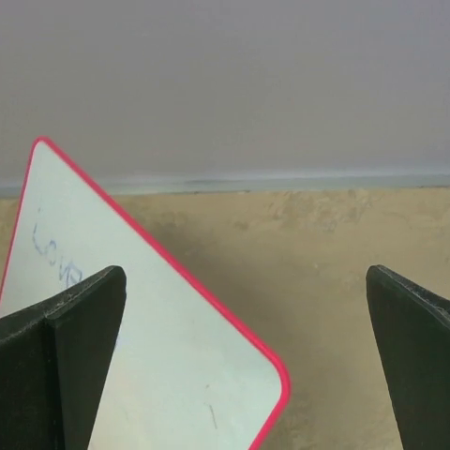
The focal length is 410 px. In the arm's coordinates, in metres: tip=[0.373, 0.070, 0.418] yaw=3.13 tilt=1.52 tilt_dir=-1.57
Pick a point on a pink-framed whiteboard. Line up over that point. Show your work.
Pink-framed whiteboard: pixel (196, 388)
Where the gripper would land: (276, 394)
Offset right in the picture ≈ -0.070 m
Offset up in the picture ≈ 0.018 m
Picture right, in the arm's axes = (cos(yaw), sin(yaw)) = (cos(3.13), sin(3.13)) = (-1.000, 0.012)
Picture up, in the arm's axes = (-sin(yaw), cos(yaw)) = (-0.012, -1.000)
Move = offset right × picture right + offset up × picture up = -0.070 × (-1.000, 0.012) + 0.018 × (-0.012, -1.000) = (0.070, -0.019) m
Target = tip + move = (0.373, 0.070) + (0.070, -0.019) = (0.443, 0.051) m
Distance to move = √(0.070² + (-0.019)²) = 0.073 m
Already lined up (within 0.02 m)? 0.073 ≥ 0.02, so no
